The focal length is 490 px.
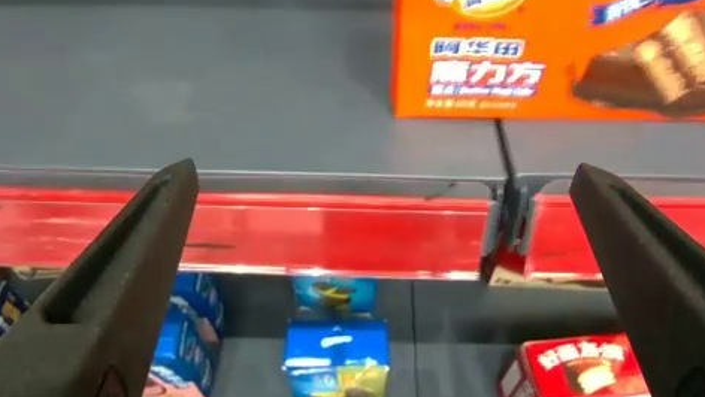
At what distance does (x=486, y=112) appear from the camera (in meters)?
0.234

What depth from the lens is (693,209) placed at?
0.208 meters

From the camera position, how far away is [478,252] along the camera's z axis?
0.225 m

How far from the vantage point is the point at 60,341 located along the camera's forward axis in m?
0.072

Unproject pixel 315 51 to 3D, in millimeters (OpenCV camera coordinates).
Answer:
(-21, -83, 274)

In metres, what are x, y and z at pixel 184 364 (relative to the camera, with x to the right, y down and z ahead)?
(-0.170, 0.168, 0.493)

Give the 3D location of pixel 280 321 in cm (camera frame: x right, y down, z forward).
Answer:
(-9.0, 15.1, 60.3)

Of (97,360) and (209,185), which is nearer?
(97,360)

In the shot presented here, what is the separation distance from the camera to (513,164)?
21.9 centimetres

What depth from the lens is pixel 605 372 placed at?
46.9 centimetres

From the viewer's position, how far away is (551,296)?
62.8cm

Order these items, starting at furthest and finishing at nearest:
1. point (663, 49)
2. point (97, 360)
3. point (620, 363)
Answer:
point (620, 363) > point (663, 49) > point (97, 360)

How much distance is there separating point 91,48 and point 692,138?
319mm

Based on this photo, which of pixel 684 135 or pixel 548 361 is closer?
pixel 684 135

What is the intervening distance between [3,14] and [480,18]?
29.6cm

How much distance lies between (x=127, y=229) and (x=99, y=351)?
2.8 cm

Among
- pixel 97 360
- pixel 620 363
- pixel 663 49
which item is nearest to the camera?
pixel 97 360

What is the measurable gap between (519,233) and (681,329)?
0.472 feet

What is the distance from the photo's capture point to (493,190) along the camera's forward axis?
0.710 feet

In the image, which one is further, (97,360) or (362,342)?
(362,342)

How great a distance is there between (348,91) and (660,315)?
0.190 metres

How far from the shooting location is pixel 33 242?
0.749 ft

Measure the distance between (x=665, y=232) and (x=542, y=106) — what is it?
14.5 centimetres
